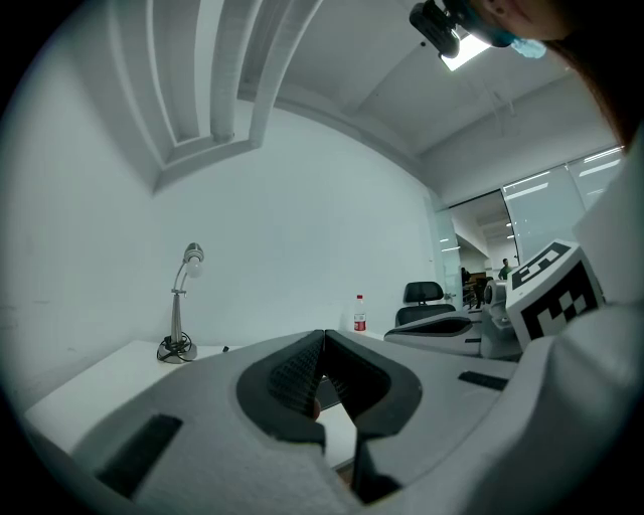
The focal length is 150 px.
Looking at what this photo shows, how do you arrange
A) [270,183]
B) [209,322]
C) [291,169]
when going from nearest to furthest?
[209,322] → [270,183] → [291,169]

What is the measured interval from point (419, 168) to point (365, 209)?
80.79 inches

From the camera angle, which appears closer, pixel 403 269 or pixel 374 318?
pixel 374 318

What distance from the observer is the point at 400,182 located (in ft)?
4.902

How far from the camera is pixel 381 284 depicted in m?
1.071

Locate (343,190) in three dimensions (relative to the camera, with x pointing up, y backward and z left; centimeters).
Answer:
(48.4, -104.9, -14.9)

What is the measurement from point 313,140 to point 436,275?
187.3cm

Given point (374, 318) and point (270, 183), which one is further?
point (374, 318)

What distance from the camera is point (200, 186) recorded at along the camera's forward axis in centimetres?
61.8

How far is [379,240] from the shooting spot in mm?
1137

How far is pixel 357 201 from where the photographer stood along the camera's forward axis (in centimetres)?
109.4

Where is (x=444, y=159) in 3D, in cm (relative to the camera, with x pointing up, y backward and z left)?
(174.6, -200.6, -216.0)

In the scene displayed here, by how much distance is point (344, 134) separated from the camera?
3.956 feet

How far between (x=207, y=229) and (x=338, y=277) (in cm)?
74.8

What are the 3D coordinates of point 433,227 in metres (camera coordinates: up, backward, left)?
(0.377, -1.697, -1.419)

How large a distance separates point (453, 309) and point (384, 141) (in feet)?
7.440

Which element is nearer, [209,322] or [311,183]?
[209,322]

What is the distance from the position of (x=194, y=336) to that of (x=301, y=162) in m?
1.155

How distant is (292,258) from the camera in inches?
31.19

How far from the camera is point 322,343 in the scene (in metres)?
0.097

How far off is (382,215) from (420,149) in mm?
2365

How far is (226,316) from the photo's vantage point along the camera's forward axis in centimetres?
59.8

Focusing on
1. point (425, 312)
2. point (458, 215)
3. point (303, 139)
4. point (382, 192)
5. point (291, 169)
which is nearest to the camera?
point (291, 169)
